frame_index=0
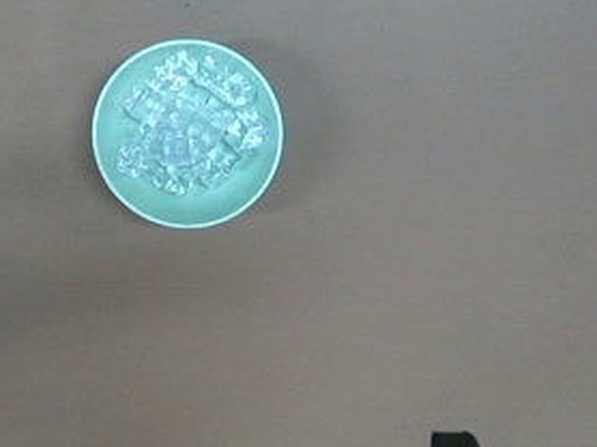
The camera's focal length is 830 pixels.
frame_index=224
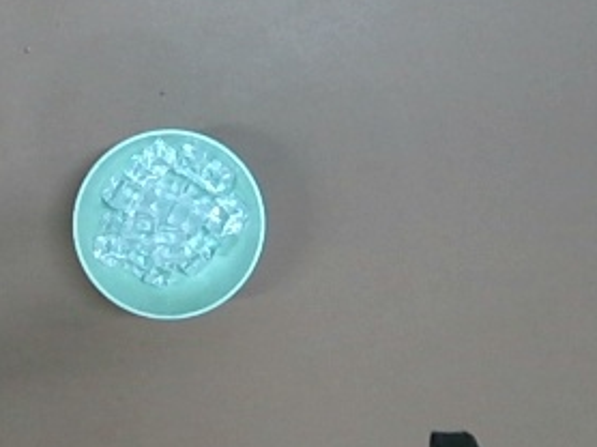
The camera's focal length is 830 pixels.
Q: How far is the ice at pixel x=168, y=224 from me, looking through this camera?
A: roughly 609 mm
